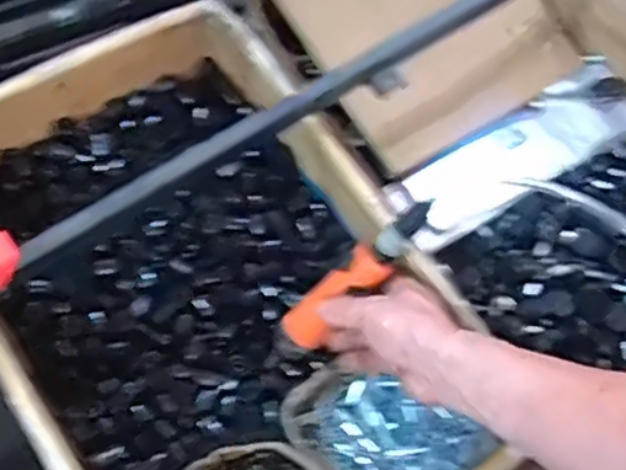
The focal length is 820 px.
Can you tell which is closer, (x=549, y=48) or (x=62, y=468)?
(x=62, y=468)

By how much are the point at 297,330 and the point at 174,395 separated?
140 mm

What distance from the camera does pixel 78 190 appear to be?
2.682 feet

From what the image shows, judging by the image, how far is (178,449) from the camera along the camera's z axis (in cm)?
74.2

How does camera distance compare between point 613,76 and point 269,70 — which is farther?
point 613,76

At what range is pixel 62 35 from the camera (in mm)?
1858

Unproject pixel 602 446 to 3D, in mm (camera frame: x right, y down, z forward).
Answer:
(177, 129, 507)

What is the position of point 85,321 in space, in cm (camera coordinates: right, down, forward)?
(-21.4, 8.2, 76.8)

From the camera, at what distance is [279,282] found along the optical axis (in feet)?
2.664

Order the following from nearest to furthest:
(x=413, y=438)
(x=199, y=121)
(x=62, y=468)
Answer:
(x=62, y=468), (x=413, y=438), (x=199, y=121)

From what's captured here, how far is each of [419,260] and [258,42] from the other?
26.4 cm

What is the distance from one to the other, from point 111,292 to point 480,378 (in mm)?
378

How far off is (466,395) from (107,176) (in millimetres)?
429

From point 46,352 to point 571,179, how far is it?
568 mm

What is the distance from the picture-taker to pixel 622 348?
76.9 centimetres

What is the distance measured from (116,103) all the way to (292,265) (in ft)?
0.806

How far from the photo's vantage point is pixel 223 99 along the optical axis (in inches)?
34.35

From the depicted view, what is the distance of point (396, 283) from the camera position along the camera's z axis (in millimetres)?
705

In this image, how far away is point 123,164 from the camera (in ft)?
2.716

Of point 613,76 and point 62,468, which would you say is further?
point 613,76

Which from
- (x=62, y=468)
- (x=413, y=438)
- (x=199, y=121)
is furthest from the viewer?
(x=199, y=121)

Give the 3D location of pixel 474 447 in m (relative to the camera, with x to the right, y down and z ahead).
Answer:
(0.147, 0.194, 0.756)

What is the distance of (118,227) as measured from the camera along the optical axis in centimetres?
79.9
